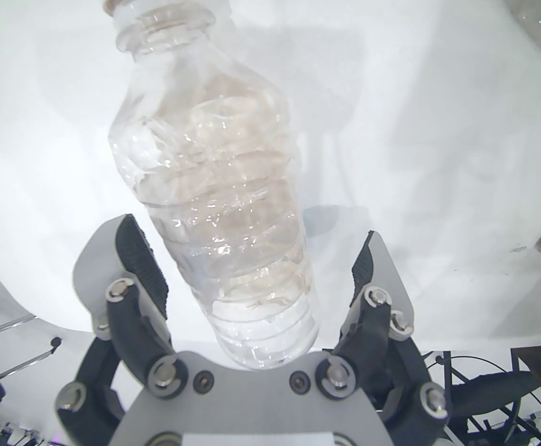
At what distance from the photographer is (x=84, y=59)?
91mm

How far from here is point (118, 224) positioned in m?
0.097

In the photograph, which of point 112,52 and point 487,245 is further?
point 487,245

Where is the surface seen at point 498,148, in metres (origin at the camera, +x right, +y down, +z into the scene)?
(0.124, -0.041, 0.121)

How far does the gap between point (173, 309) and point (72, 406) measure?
0.144m

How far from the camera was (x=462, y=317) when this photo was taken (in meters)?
0.214

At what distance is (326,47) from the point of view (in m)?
0.095

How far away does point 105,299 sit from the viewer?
8.0 centimetres

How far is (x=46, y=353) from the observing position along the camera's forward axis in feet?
4.368

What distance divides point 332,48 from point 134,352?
13.7 cm

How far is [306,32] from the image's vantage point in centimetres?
9.1

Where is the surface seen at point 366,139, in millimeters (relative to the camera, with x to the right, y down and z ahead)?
(49, -43, 118)

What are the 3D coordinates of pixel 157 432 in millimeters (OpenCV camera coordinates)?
(-26, 48, 47)

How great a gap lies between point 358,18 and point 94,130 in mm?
135

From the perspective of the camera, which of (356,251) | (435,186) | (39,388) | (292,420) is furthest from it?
(39,388)

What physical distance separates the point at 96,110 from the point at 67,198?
64 millimetres

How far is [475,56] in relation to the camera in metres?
0.097

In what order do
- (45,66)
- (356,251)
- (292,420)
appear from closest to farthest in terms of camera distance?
(292,420) → (45,66) → (356,251)

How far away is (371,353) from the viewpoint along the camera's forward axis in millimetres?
71

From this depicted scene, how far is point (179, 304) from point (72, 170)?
0.131 meters

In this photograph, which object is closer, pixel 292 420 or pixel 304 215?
pixel 292 420

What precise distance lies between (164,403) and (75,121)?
0.134m

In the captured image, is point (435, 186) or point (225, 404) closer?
point (225, 404)
